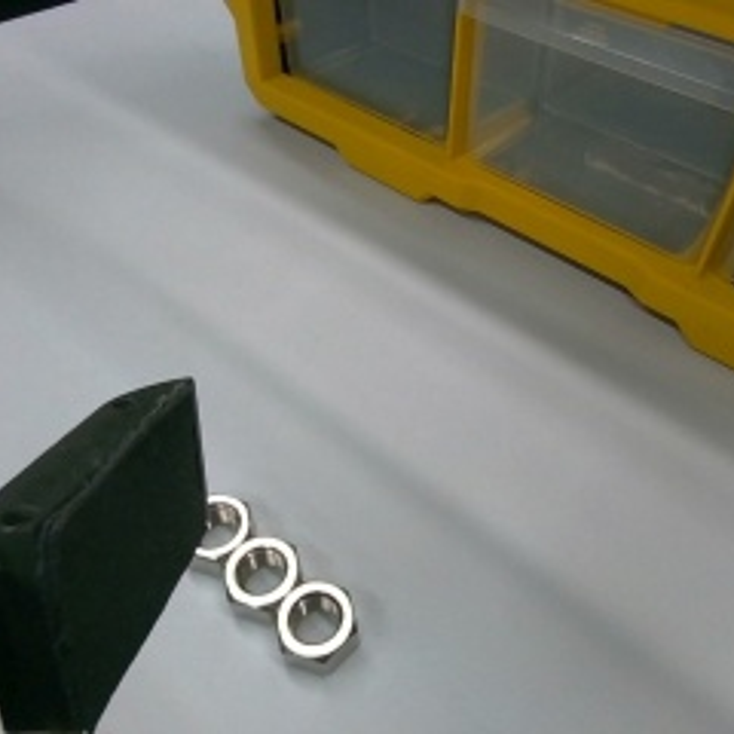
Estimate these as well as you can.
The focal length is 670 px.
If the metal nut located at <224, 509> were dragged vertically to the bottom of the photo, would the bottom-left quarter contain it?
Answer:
yes
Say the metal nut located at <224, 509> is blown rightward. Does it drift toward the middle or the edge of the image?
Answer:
the middle
